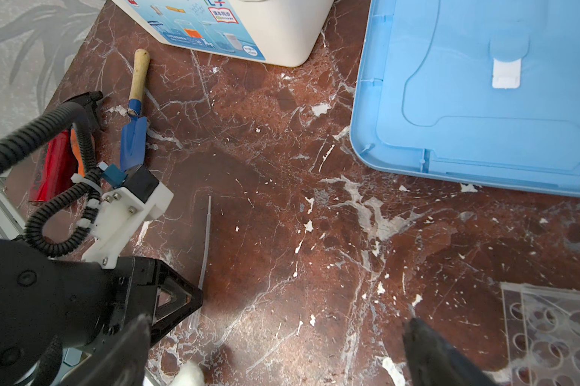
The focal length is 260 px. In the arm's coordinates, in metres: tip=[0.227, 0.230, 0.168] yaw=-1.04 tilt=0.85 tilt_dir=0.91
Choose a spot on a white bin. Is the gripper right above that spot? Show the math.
White bin: pixel (243, 7)
Going straight down, the gripper lands at: (337, 293)
Gap right in the picture: about -0.054 m
Gap up in the picture: about 0.243 m
Picture right, in the arm's axes = (cos(yaw), sin(yaw)) = (cos(-1.04), sin(-1.04)) = (0.506, -0.862)
Picture up, in the arm's axes = (-sin(yaw), cos(yaw)) = (0.862, 0.506)
Move = gap right * picture right + gap up * picture up = -0.054 * (0.506, -0.862) + 0.243 * (0.862, 0.506) = (0.182, 0.170) m
Goal = tip + move = (0.227, 0.230) + (0.182, 0.170) = (0.409, 0.400) m
Distance to move = sqrt(0.182^2 + 0.170^2) = 0.249 m
Lined up (within 0.02 m)? 0.249 >= 0.02, so no
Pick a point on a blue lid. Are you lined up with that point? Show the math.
Blue lid: pixel (547, 15)
Going straight down, the gripper lands at: (337, 293)
Gap right in the picture: about 0.199 m
Gap up in the picture: about 0.218 m
Picture right, in the arm's axes = (cos(yaw), sin(yaw)) = (cos(-1.04), sin(-1.04)) = (0.506, -0.862)
Picture up, in the arm's axes = (-sin(yaw), cos(yaw)) = (0.862, 0.506)
Move = gap right * picture right + gap up * picture up = 0.199 * (0.506, -0.862) + 0.218 * (0.862, 0.506) = (0.289, -0.061) m
Goal = tip + move = (0.227, 0.230) + (0.289, -0.061) = (0.516, 0.169) m
Distance to move = sqrt(0.289^2 + (-0.061)^2) = 0.295 m
Lined up (within 0.02 m)? 0.295 >= 0.02, so no
